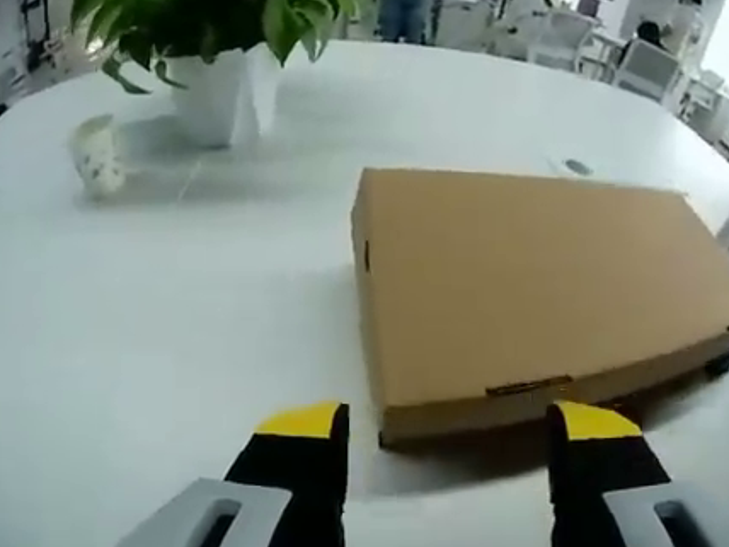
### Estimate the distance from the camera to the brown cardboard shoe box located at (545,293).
16.4 cm, roughly.

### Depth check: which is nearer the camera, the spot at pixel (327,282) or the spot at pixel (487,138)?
The spot at pixel (327,282), I think.

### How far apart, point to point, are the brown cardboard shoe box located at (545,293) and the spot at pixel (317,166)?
I get 29.8 cm.

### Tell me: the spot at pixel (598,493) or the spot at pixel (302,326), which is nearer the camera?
The spot at pixel (598,493).

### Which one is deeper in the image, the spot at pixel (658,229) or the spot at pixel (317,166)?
Farther: the spot at pixel (317,166)

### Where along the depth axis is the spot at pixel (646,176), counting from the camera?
That's 43.9 cm.

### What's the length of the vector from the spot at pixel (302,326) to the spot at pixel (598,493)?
Roughly 22.1 cm in a straight line.

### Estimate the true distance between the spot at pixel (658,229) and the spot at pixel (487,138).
roughly 30.5 cm

